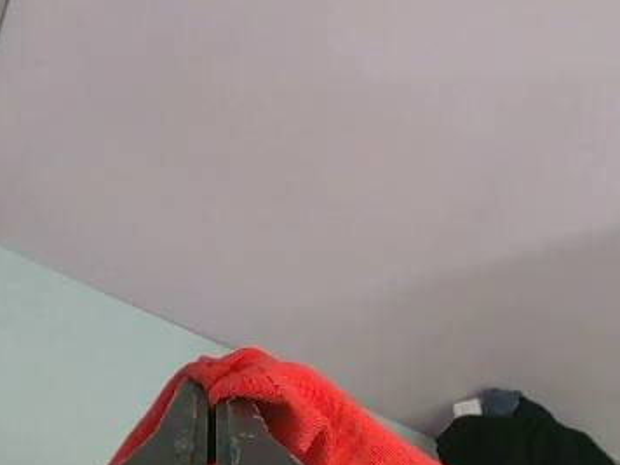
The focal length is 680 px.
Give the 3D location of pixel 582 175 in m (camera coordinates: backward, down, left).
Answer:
(-0.903, -0.068, -0.334)

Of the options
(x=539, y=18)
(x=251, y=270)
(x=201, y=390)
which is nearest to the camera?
(x=201, y=390)

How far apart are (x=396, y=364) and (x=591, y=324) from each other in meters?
0.28

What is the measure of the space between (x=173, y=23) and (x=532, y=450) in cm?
77.4

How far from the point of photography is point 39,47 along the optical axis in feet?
2.57

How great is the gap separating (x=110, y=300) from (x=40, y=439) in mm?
276

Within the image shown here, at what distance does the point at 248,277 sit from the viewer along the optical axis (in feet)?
3.16

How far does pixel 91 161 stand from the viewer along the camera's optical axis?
2.819 ft

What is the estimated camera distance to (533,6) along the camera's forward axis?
0.79 meters

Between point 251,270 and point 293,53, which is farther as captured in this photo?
point 251,270

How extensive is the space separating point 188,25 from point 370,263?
395mm

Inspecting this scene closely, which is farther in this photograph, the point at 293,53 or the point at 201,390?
the point at 293,53

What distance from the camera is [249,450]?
0.10 metres

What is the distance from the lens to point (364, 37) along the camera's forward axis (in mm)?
801

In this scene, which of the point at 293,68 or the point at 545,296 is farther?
the point at 545,296

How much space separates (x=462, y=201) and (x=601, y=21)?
0.25 meters

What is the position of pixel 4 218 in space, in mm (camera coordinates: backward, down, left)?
(-895, -21, 418)

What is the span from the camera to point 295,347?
103.1cm

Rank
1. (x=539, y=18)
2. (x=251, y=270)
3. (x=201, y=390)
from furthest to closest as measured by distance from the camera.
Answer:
(x=251, y=270) > (x=539, y=18) > (x=201, y=390)

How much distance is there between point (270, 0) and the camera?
773mm

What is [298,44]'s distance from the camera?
0.80 m

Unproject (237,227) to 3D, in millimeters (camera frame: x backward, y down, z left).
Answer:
(-919, -6, 99)

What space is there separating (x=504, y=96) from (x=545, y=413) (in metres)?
0.52
